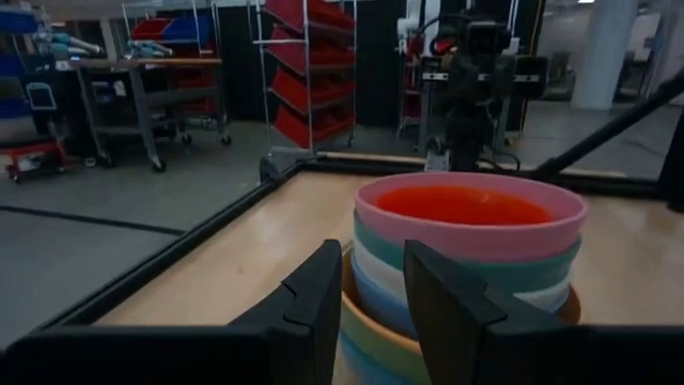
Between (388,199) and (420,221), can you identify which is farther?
(388,199)

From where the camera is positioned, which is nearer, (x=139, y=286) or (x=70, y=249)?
(x=139, y=286)

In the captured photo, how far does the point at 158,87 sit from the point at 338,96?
1.901 meters

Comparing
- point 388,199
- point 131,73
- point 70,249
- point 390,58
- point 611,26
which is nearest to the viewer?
point 388,199

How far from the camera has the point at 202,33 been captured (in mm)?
4222

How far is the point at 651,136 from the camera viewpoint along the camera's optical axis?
13.248 ft

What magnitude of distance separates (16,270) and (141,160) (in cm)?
192.9

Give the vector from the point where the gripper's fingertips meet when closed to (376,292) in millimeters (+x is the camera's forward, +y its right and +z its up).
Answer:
(106, 10, -41)

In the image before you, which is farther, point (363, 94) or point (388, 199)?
point (363, 94)

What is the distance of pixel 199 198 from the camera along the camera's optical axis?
98.60 inches

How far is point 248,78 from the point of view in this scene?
437.5cm

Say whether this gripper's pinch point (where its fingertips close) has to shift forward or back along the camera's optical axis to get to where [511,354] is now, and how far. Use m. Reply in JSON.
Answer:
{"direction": "back", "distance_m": 0.058}

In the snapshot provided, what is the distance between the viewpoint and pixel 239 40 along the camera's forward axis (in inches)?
166.53

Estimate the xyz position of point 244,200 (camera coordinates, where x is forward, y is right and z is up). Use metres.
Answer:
(0.605, -0.176, -0.008)

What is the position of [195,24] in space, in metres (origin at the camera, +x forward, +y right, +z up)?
(4.214, -1.840, 2.113)

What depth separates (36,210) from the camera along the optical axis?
90.75 inches

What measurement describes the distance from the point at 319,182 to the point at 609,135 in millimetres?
605

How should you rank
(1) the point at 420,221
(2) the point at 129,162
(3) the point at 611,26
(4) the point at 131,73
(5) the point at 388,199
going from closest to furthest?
(1) the point at 420,221
(5) the point at 388,199
(4) the point at 131,73
(2) the point at 129,162
(3) the point at 611,26

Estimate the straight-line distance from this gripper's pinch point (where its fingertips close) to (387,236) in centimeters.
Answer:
9.4

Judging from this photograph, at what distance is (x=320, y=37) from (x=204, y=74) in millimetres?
1724

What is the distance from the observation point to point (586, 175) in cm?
71.1

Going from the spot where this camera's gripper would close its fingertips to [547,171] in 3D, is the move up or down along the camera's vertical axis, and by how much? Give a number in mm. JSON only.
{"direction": "up", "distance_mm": 71}

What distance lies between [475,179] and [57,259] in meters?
2.167

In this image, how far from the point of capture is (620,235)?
0.494 m

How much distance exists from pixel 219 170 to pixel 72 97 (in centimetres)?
154.3

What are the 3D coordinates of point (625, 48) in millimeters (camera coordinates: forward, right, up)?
(4707, 3863, 2028)

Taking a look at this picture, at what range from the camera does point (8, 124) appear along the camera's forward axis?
377.8 centimetres
